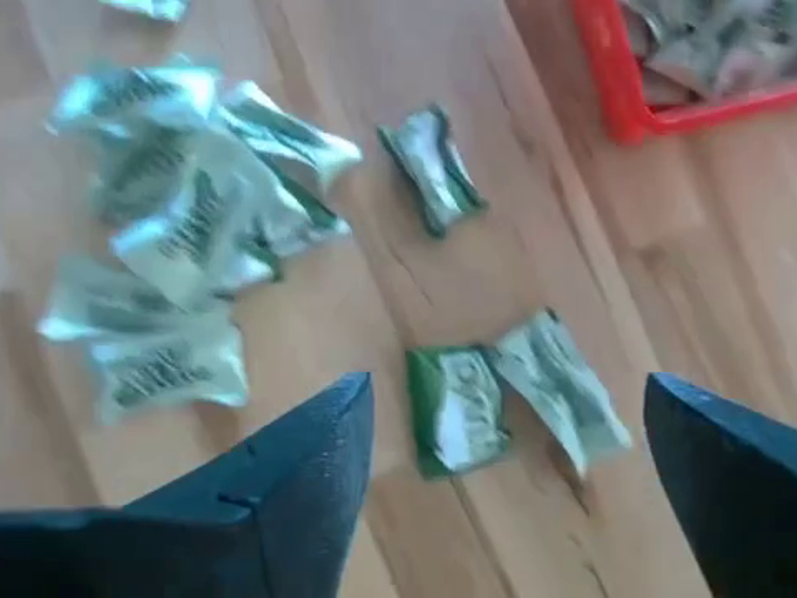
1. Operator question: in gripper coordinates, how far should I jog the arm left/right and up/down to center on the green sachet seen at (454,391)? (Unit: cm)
The alignment correction needed for the green sachet seen at (454,391) in the gripper's frame is 1.5 cm left and 5.0 cm down.
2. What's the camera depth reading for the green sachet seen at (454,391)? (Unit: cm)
The camera is 20.8 cm from the green sachet seen at (454,391).
